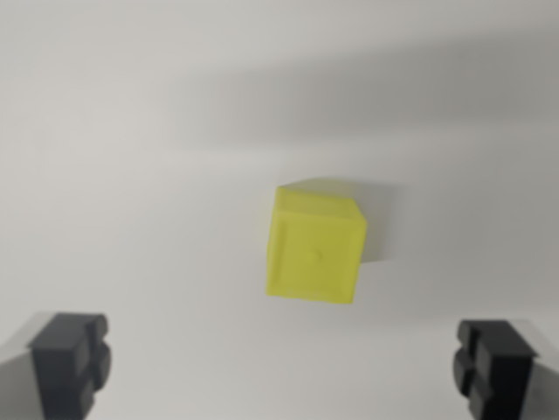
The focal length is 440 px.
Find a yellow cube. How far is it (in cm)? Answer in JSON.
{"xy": [319, 229], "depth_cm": 25.7}
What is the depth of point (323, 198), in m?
0.296
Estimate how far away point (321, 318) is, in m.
0.332
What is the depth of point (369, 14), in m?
0.271
